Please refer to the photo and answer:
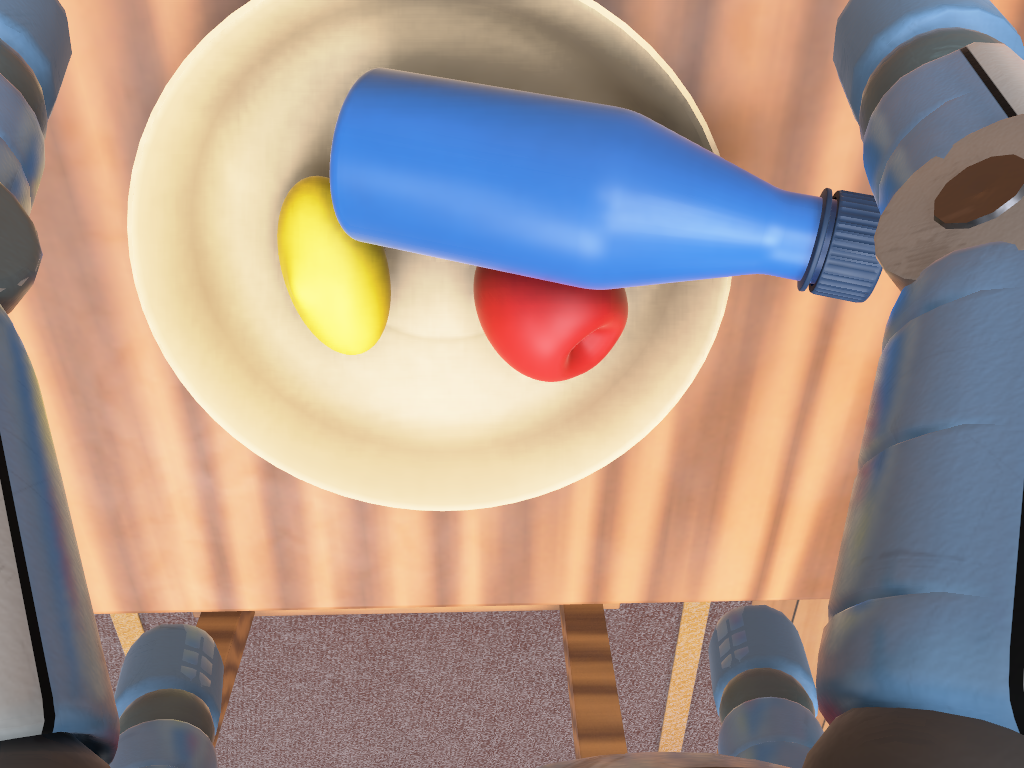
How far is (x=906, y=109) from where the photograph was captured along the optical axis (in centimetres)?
9.2

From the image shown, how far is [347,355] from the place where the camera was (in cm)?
34.6

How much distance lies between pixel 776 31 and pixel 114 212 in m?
0.260

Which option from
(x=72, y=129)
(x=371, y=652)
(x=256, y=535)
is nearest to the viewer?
(x=72, y=129)

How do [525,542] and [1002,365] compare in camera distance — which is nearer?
[1002,365]

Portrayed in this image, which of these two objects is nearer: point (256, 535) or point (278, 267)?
point (278, 267)

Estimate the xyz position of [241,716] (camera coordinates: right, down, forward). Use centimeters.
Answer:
(-54.4, 66.9, 164.8)

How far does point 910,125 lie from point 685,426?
0.305 m

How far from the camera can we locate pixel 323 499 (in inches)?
15.96

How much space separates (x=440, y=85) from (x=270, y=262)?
0.108m

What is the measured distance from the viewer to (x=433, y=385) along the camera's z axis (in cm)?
35.6

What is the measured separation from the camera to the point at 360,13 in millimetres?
265

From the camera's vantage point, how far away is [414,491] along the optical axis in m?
0.346

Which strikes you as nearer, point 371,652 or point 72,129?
point 72,129

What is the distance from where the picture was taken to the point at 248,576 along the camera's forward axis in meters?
0.432

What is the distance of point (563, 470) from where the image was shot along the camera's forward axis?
341 millimetres

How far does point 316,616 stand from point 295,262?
1325mm

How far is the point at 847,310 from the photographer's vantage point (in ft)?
1.174

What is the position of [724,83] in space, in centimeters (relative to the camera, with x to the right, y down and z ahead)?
(7.9, -11.2, 30.4)

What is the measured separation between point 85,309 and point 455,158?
195 mm

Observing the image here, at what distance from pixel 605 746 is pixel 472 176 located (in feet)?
1.920

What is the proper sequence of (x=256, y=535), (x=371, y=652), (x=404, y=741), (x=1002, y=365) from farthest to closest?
1. (x=404, y=741)
2. (x=371, y=652)
3. (x=256, y=535)
4. (x=1002, y=365)

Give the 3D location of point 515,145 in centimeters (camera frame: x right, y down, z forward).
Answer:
(0.1, -7.0, 24.2)
